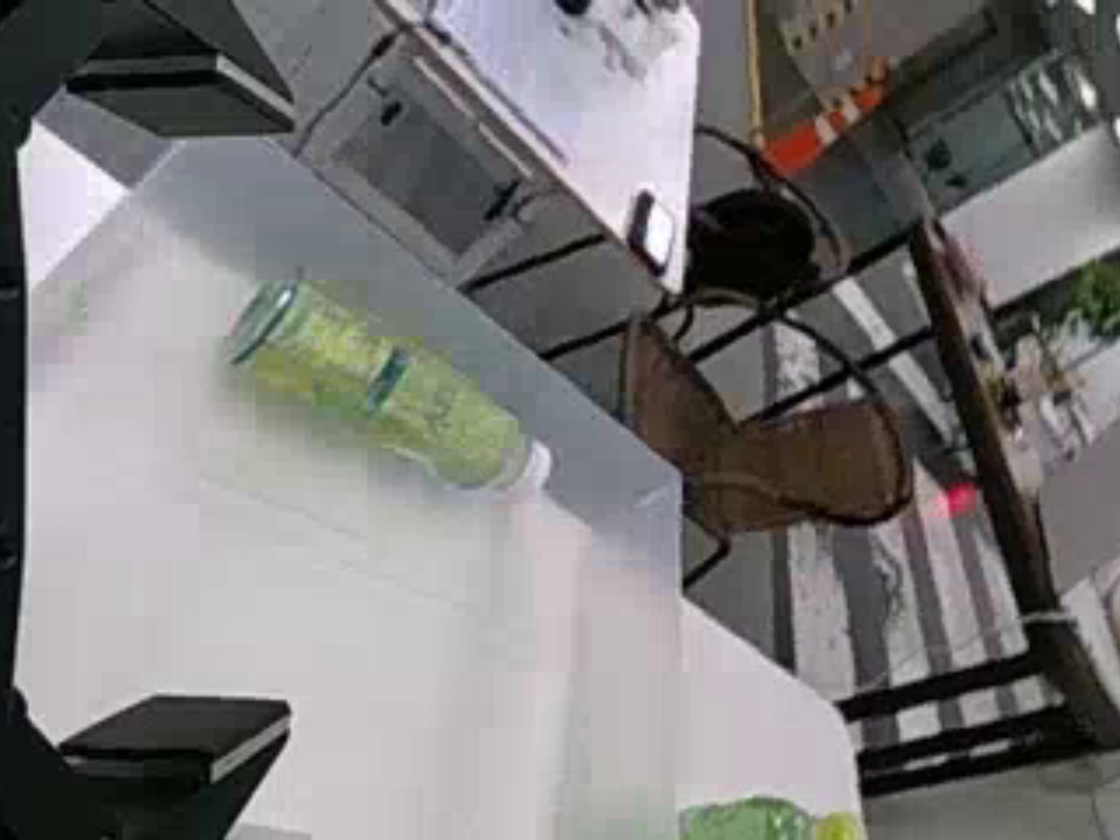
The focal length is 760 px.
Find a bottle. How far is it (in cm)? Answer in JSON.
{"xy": [309, 348], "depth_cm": 35.5}
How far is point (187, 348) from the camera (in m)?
0.356
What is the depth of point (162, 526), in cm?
31.6
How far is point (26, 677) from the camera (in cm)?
26.0
